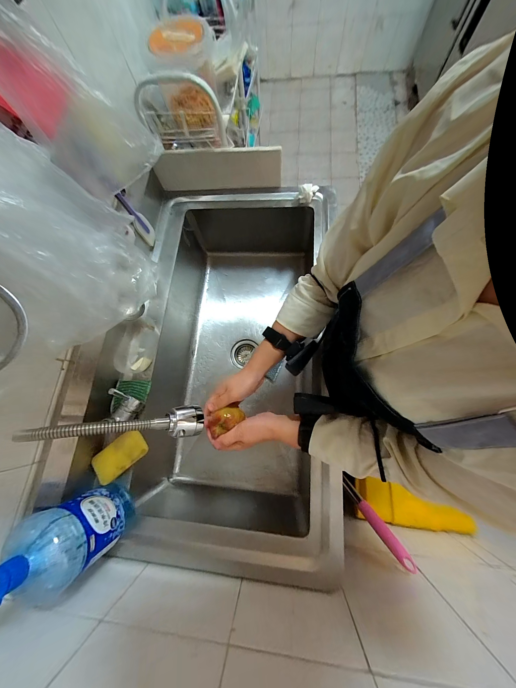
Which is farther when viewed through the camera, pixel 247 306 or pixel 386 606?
pixel 247 306

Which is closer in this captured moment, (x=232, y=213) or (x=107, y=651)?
(x=107, y=651)

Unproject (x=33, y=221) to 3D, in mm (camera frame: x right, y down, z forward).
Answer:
(-226, -123, 223)

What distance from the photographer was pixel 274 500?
60.7 centimetres

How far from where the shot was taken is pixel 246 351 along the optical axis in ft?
2.71

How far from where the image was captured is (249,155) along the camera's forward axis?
24.77 inches

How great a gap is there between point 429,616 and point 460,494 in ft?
1.24

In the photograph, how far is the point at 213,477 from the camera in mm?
696

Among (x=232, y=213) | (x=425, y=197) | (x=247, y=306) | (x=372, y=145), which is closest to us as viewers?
(x=425, y=197)

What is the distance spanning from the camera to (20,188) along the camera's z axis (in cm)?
25.0

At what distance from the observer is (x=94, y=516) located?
40.1cm

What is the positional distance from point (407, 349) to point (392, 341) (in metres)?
0.02

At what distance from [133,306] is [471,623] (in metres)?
0.77

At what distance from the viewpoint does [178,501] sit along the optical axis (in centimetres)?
56.6

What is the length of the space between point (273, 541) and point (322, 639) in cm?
14.5

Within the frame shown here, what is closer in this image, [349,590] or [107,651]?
[107,651]

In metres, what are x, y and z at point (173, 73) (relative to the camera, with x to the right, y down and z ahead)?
(-0.184, -0.592, 0.485)

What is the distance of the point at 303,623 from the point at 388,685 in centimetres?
12.1

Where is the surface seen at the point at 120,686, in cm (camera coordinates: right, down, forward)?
(-16.5, 41.3, 26.7)

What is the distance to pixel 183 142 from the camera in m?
0.66

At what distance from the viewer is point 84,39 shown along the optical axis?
573mm

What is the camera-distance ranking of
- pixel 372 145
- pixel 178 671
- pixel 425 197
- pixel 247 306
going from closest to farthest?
pixel 425 197, pixel 178 671, pixel 247 306, pixel 372 145

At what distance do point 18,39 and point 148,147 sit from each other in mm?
147
